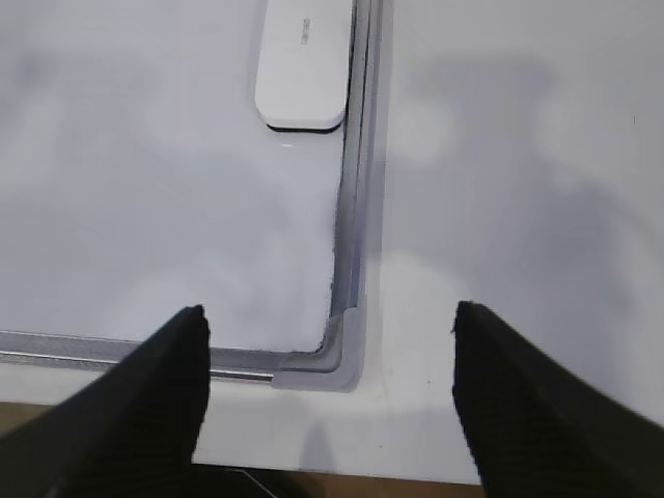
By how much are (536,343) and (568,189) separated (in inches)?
4.33

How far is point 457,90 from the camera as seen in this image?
38.2cm

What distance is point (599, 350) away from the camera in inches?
12.07

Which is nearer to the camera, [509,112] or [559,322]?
[559,322]

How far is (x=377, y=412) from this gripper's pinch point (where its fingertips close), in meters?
0.197

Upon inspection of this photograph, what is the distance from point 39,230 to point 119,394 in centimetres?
31.2

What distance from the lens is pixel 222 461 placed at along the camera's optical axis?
0.291 metres

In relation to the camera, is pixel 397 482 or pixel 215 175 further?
pixel 215 175

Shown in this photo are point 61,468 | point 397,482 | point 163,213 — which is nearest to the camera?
point 61,468

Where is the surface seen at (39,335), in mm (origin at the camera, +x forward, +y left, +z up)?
(313, 180, -64)

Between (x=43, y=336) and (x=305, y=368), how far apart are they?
16.2cm

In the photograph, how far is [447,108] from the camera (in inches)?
14.82

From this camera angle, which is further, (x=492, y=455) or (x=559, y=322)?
(x=559, y=322)

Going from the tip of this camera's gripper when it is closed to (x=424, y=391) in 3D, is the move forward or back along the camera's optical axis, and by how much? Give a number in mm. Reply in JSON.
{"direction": "forward", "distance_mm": 180}

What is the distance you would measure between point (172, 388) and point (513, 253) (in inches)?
10.98

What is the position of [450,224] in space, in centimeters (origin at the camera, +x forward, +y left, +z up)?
(34.1, -7.8, 0.4)

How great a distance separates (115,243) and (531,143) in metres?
0.294

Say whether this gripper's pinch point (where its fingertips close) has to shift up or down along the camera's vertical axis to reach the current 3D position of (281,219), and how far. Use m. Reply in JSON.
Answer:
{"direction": "up", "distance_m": 0.033}

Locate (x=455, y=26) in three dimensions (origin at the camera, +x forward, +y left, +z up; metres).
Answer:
(0.407, -0.096, 0.162)

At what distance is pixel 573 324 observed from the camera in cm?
31.3

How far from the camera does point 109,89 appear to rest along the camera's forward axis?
0.389 m

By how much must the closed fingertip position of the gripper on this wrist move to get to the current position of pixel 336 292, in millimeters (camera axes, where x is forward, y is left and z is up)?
(195, -2, -13)

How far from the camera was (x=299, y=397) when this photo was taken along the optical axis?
0.303 meters

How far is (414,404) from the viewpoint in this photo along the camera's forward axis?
299 millimetres

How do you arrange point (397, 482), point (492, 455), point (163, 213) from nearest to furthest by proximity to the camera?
point (492, 455) → point (397, 482) → point (163, 213)

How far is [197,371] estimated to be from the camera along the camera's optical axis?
0.359 feet

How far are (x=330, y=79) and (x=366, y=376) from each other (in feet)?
0.660
